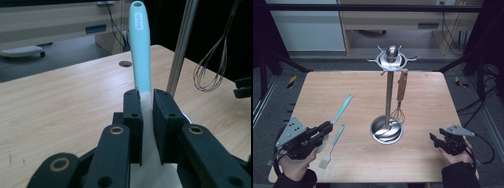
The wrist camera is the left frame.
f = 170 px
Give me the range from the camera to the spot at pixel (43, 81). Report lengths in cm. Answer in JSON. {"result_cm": 51.0}
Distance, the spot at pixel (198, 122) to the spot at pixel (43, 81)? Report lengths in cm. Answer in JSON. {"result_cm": 44.9}
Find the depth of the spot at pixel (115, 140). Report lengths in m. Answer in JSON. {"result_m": 0.065}
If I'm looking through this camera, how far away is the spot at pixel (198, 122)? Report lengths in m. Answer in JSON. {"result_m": 0.412}
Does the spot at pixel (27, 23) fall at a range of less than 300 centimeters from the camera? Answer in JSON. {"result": true}
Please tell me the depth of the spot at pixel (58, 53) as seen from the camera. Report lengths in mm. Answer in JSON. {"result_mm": 1909}
